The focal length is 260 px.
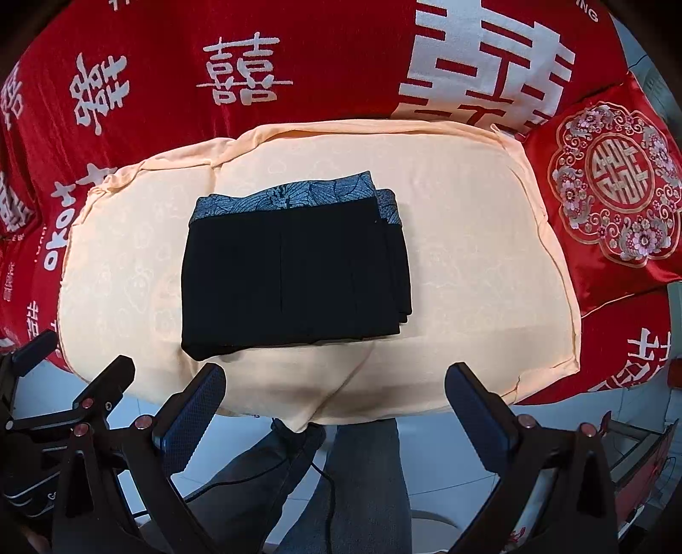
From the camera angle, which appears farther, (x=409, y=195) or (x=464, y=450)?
(x=464, y=450)

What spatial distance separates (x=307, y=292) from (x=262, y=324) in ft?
0.228

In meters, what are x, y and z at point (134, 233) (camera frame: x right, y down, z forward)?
(-0.458, -0.127, 0.458)

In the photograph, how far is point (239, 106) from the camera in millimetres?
417

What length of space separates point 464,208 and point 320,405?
0.413 meters

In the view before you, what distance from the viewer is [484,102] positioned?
0.374 metres

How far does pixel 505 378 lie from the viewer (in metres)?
0.352

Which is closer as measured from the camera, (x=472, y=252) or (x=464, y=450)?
(x=472, y=252)

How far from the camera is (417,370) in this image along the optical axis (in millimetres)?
369

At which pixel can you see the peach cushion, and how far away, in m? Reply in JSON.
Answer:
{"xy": [469, 264], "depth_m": 0.393}

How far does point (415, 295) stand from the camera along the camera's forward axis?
1.279ft

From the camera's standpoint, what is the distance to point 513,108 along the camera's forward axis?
37.2 cm

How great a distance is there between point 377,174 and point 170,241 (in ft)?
1.412

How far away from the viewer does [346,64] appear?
336 millimetres

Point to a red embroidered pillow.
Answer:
(613, 188)

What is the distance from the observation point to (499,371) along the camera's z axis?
0.355 metres

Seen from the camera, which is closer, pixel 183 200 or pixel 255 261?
pixel 255 261

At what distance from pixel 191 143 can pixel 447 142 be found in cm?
57.7

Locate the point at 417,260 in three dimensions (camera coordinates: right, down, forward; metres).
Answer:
(0.131, -0.045, 0.401)
